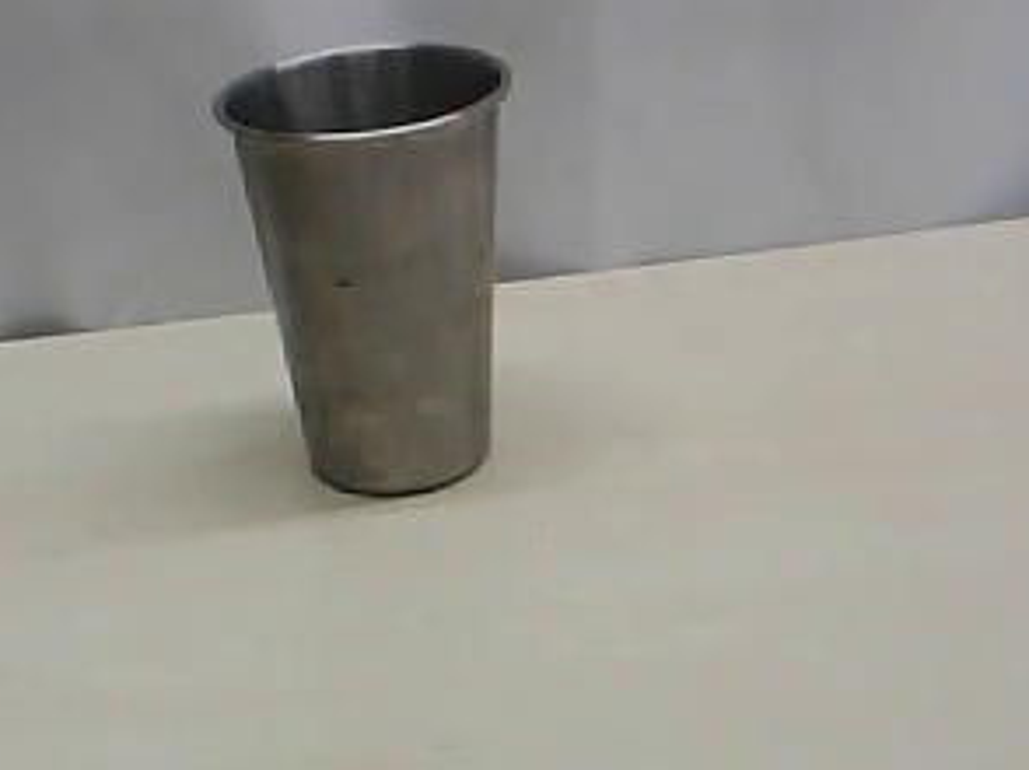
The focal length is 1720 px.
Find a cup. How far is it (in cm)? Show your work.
Pixel: (372, 257)
Opposite edges: (360, 47), (360, 495)
Size in pixels = 495 - 47 = 448 px
Real size ≈ 13.7 cm
Depth = focal length * real size / size in pixels = 1720 * 13.7 / 448 = 52.6 cm
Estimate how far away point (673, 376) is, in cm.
59.0
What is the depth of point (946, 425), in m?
0.55
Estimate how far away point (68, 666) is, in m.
0.47
